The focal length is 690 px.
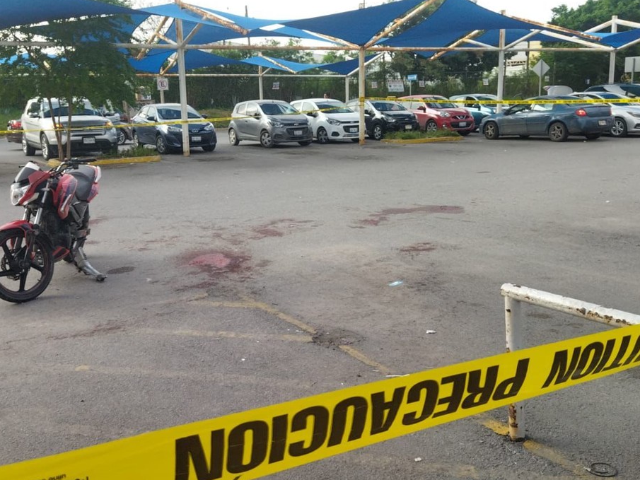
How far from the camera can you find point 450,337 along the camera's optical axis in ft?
16.7

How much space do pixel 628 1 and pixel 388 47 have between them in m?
31.4

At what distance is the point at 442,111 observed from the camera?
86.0 ft

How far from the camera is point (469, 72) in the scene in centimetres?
4632

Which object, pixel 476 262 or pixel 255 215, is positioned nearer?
pixel 476 262

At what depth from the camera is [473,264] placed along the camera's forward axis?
23.6 feet

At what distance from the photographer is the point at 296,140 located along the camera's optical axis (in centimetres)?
2299

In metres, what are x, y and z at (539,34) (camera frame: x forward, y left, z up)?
(27.65, -8.68, 8.13)

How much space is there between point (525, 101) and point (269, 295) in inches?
748

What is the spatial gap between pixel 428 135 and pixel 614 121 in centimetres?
600

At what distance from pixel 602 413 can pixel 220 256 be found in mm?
4689

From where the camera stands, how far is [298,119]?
2318 cm

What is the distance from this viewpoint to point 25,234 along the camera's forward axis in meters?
6.13

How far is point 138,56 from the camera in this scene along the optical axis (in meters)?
23.1

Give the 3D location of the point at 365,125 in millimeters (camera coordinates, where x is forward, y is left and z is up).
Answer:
(25241, -1643, 4177)

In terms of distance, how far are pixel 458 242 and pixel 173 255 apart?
333cm

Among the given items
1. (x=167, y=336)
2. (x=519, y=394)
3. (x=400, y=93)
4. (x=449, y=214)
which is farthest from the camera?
(x=400, y=93)

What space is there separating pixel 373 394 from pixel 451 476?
55.0 inches

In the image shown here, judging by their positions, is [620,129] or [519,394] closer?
[519,394]

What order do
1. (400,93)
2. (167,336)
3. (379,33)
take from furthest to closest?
(400,93) → (379,33) → (167,336)

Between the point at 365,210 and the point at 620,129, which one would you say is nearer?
the point at 365,210

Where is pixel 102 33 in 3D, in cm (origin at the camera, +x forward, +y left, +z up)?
(1783, 569, 541)

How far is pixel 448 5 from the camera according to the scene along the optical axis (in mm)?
18762
